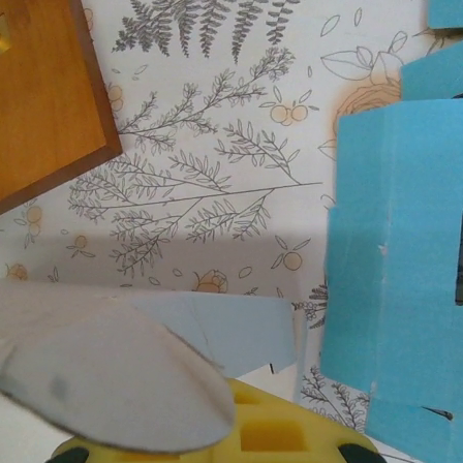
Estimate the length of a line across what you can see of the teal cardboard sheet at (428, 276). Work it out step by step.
Real size ≈ 17.6 cm
Opposite edges: (428, 57), (428, 462)
Size in pixels = 462 - 57 = 405 px
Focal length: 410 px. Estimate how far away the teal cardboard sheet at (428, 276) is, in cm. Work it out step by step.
Depth = focal length * real size / size in pixels = 410 * 17.6 / 405 = 17.8 cm
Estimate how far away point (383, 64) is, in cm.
19.4
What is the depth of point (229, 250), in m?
0.22
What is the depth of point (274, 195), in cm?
21.1
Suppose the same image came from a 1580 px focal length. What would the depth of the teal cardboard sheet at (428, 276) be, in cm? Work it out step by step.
Depth = focal length * real size / size in pixels = 1580 * 17.6 / 405 = 68.7 cm
